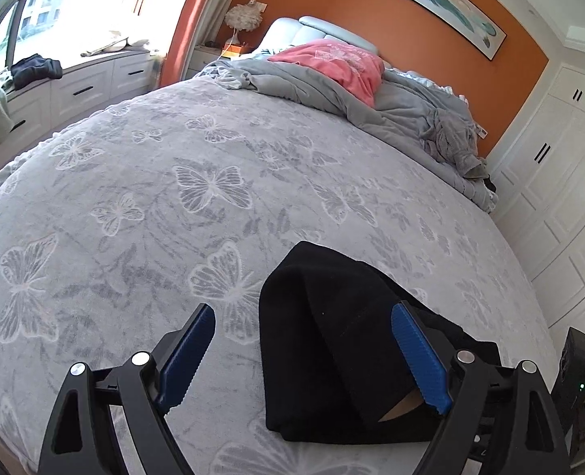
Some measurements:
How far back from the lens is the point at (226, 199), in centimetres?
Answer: 35.6 centimetres
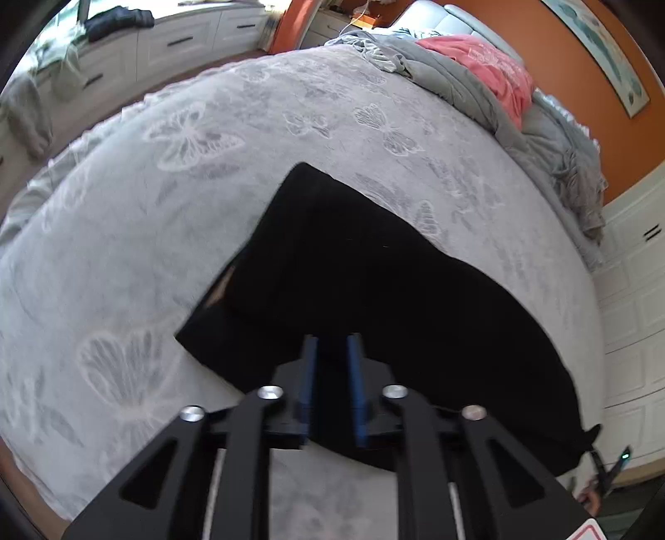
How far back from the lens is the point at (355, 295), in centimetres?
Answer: 18.5 centimetres
